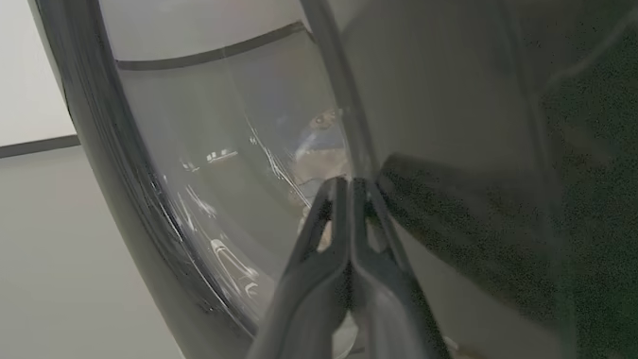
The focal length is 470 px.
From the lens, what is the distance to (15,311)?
2.750 ft

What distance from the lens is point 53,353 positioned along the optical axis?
0.738 m

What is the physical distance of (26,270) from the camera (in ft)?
3.077

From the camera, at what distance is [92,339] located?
750 millimetres

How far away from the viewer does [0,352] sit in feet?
2.474

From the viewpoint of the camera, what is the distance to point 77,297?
33.28 inches

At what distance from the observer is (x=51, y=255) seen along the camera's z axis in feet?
3.191
